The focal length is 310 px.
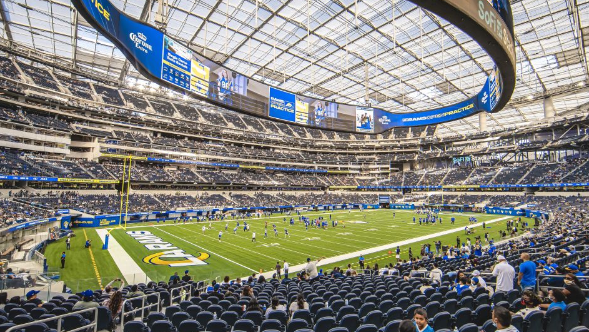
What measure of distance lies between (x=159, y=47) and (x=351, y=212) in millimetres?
49445

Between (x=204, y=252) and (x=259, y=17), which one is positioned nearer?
(x=204, y=252)

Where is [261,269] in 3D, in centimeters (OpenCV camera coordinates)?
(-193, 615, 1863)

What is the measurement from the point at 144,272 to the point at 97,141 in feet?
135

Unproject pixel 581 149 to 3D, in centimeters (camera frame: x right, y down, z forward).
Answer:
(4922, -278, 5157)

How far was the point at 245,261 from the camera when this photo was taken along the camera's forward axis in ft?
69.9

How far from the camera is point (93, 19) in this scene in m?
9.39

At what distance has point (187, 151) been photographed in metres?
60.7

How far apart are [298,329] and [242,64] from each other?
117 ft

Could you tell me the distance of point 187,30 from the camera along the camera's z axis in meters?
30.6

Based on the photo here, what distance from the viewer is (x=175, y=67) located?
12.5 meters

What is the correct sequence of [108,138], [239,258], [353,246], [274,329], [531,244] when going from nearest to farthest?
1. [274,329]
2. [531,244]
3. [239,258]
4. [353,246]
5. [108,138]

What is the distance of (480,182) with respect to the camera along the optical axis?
62.3 m

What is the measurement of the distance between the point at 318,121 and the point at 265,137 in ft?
195

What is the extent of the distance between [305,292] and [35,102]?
51902 millimetres

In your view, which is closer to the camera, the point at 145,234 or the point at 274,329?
the point at 274,329

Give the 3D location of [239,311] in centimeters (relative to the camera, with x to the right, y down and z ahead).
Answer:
(-140, 372, 809)

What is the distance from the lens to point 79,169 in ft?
145

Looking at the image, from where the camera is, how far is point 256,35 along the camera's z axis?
101 feet

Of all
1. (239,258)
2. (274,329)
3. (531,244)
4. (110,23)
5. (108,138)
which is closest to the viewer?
(274,329)

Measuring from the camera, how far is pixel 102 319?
24.6 feet

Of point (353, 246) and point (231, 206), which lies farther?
point (231, 206)

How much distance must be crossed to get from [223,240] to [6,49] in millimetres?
36460
